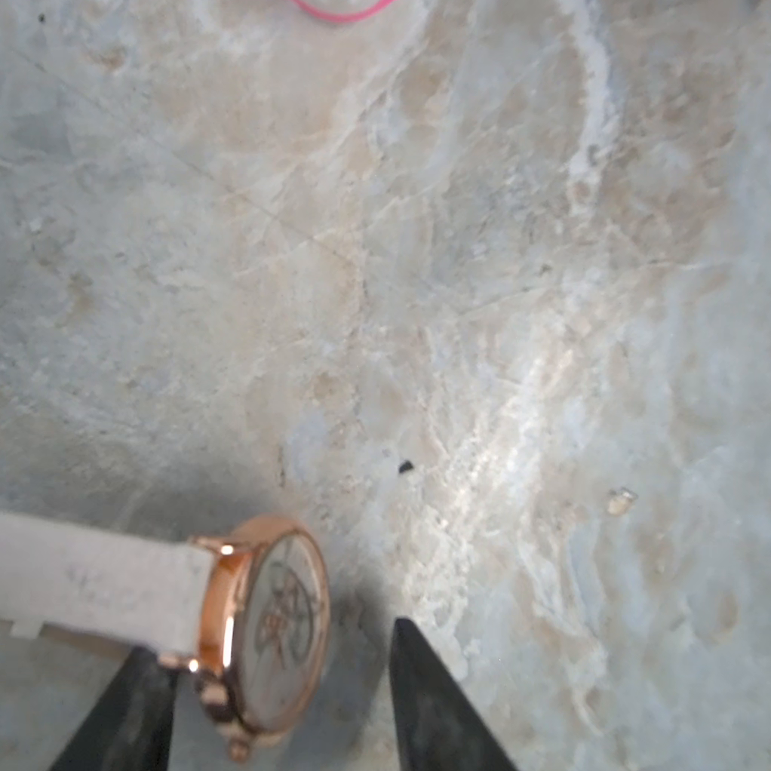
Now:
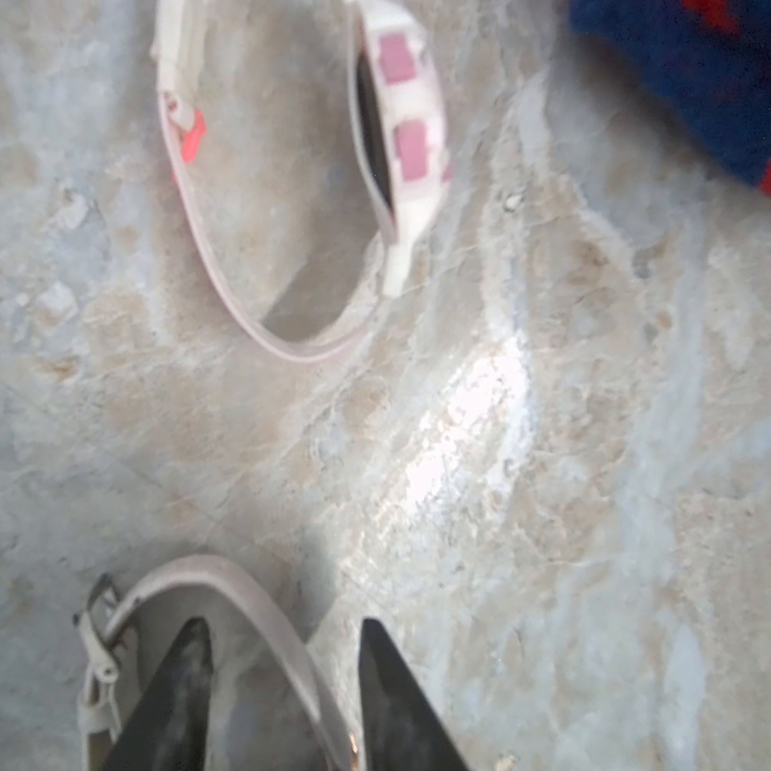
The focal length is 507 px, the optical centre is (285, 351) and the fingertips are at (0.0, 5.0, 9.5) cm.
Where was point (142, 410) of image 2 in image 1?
[190, 100]
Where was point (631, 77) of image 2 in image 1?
out of view
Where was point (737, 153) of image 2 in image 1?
out of view
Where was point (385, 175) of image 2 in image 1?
out of view
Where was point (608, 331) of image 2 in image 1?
out of view
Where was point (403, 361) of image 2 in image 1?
[463, 40]
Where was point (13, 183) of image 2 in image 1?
out of view
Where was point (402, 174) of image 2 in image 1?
out of view
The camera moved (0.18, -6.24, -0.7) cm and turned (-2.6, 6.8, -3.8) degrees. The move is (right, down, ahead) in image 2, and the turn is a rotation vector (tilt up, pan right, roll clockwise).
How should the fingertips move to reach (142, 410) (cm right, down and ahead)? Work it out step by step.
In image 1: (190, 100)
Lens distortion: small
With the camera's turn undone = (190, 100) rotated by (2.6, -6.8, 3.8) degrees = (142, 55)
Disparity in y = 55 - 410 = -355 px
Pixels from centre = 55 - 351 = -296 px
Depth = (focal length · move down - pixels from centre · move ahead) / disparity = (507 · (-6.24) - (-296) · (-0.7)) / (-355) = (-3163.68 - 207.2) / (-355) = -3370.88 / (-355) = 9.5 cm
Right of the camera = (x - centre x) · depth / focal length = (142 - 285) · 9.5 / 507 = -2.7 cm
Down from the camera = (y - centre y) · depth / focal length = (410 - 351) · 9.5 / 507 = 1.1 cm
Offset = (right, down, depth) - fingertips = (-2.7, 1.1, 9.5) - (0.0, 5.0, 9.5) = (-2.7, -3.9, 0.0) cm
Between the fingers? no
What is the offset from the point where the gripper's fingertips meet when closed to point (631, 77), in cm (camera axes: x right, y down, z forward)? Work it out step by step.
In image 1: out of view, so can't triangulate
Depth ≈ 11.4 cm
Right of the camera ≈ 7.8 cm
Down from the camera ≈ -5.8 cm
Offset = (right, down, depth) - fingertips = (7.8, -5.8, 11.4) - (0.0, 5.0, 9.5) = (7.8, -10.8, 1.9) cm
Between the fingers? no
